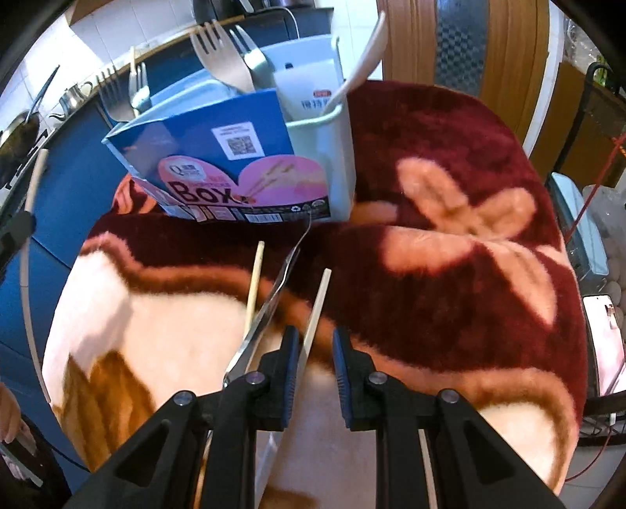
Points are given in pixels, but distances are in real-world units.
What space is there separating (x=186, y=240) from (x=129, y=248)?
0.278ft

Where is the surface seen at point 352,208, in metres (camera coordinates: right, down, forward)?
(0.031, -0.051, 0.188)

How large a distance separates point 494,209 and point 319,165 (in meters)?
0.16

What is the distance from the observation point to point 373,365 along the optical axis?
8.8 centimetres

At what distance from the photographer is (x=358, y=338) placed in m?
0.12

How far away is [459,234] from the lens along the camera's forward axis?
0.16 meters

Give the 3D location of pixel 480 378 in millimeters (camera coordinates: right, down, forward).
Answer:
(92, 58, 99)

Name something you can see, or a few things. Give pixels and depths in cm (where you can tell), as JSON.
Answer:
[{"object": "metal utensil", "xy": [270, 305], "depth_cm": 13.8}, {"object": "holder", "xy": [337, 157], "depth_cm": 12.4}, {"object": "wooden chopstick", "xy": [254, 282], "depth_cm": 14.7}, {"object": "held chopstick", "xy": [25, 274]}, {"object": "blanket", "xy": [450, 305], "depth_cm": 12.1}]

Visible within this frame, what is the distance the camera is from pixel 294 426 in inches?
4.19

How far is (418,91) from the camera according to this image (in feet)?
0.86

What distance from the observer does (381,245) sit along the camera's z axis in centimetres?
14.7

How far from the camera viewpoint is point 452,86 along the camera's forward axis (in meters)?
0.81

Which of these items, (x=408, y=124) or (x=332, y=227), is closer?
(x=332, y=227)

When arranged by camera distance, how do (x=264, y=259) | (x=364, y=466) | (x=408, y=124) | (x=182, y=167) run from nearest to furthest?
(x=364, y=466)
(x=182, y=167)
(x=264, y=259)
(x=408, y=124)

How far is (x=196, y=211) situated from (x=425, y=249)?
171mm

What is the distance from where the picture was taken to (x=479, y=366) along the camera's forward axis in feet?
0.33

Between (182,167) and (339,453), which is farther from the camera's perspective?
(182,167)

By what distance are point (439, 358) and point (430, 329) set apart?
0.057 ft
